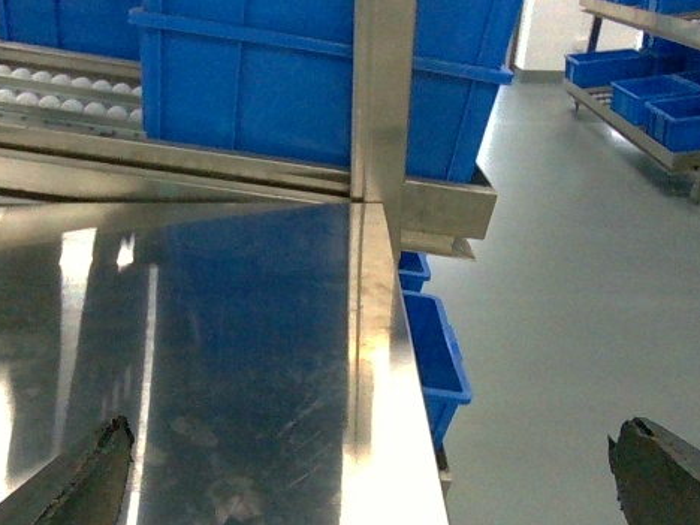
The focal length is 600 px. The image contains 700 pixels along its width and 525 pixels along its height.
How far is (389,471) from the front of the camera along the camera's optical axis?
36.0cm

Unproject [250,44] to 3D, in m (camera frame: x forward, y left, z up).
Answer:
(0.754, 0.124, 0.270)

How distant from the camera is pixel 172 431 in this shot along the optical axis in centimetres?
38.5

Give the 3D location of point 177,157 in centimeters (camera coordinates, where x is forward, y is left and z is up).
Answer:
(77.0, 22.3, 13.4)

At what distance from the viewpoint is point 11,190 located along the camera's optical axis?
2.473ft

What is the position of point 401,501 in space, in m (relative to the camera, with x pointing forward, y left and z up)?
(0.339, -0.030, -0.138)

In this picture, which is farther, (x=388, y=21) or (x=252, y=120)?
(x=252, y=120)

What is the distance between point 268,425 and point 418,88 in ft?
1.720

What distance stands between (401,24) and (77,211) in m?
0.435

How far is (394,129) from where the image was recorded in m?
0.712

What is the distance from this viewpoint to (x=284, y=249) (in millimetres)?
642

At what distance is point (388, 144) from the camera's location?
721 millimetres

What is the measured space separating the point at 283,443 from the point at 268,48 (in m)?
0.540

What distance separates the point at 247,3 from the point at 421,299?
2.535ft

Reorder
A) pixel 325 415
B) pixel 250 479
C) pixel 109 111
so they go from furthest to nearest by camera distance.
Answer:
pixel 109 111
pixel 325 415
pixel 250 479

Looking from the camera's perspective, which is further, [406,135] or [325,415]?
[406,135]

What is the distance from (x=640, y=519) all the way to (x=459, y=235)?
29.74 inches

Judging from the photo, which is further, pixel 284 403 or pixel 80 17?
pixel 80 17

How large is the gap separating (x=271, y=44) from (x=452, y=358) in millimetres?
683

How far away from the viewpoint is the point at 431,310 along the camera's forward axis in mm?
1328

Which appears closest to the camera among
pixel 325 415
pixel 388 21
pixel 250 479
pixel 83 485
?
pixel 83 485

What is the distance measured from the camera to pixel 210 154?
77.2cm

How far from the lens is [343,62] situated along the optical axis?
0.760 m
